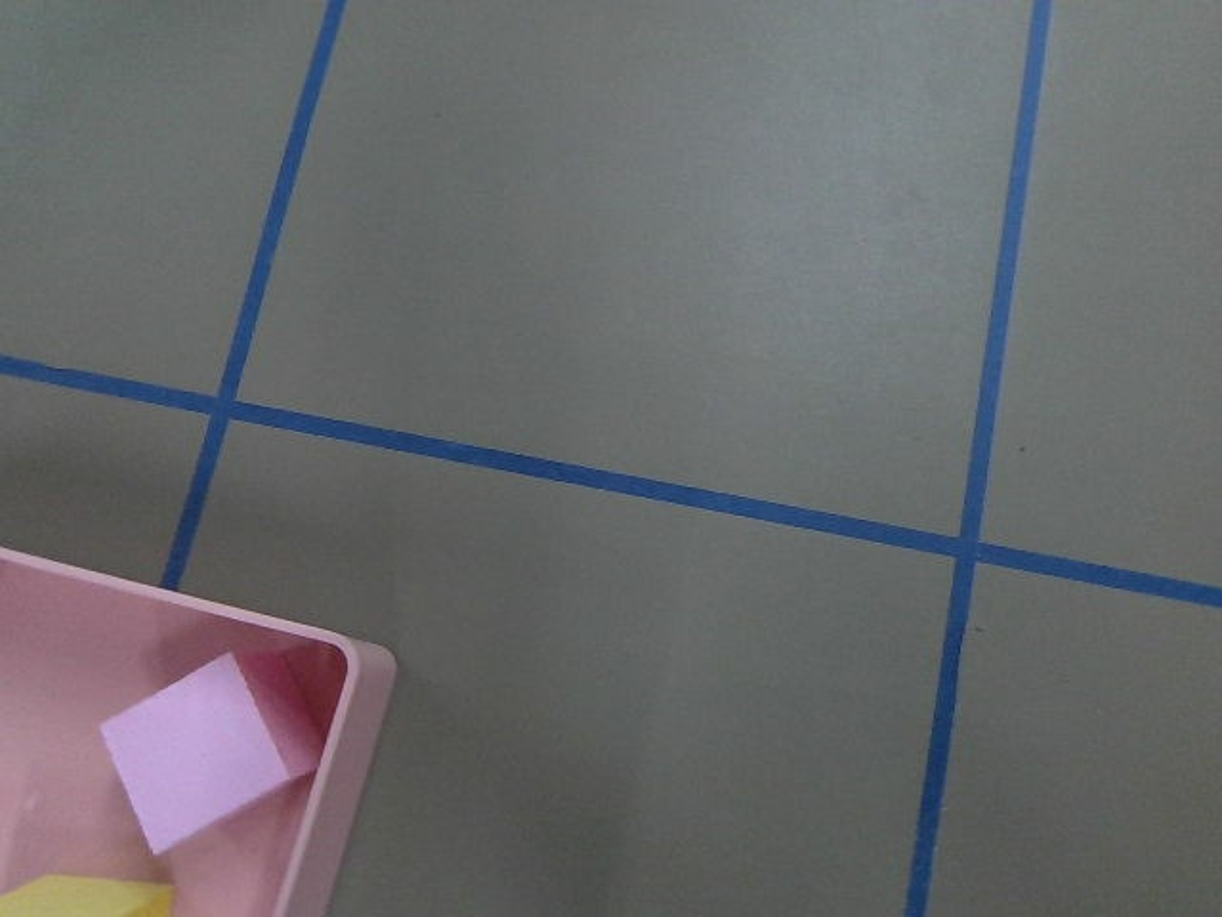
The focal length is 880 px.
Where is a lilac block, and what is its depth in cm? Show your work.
Position in the image: (218, 740)
Opposite edges: (178, 681), (244, 804)
Size in the image = sqrt((244 - 178)^2 + (804 - 681)^2) = 140 px
Physical size ≈ 6.0 cm
Depth = focal length * physical size / size in the image = 880 * 6.0 / 140 = 37.7 cm
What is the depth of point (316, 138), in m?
0.497
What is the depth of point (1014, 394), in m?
0.461
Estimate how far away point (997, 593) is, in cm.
44.2
